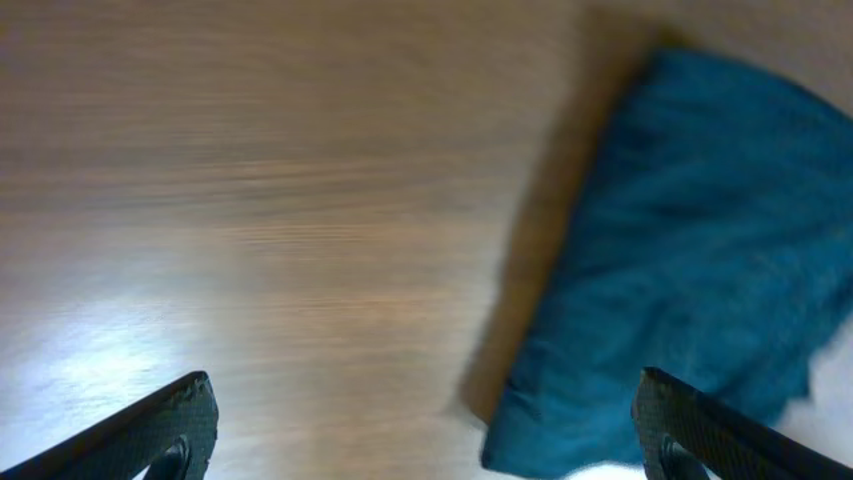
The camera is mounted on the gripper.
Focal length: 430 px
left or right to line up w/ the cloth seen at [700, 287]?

right

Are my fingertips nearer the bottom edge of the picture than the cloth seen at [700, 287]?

yes

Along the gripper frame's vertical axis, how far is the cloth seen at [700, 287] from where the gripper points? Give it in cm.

7.3 down

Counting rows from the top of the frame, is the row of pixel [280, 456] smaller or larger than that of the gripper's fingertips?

larger

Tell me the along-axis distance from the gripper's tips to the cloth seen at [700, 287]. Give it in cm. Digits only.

16.0

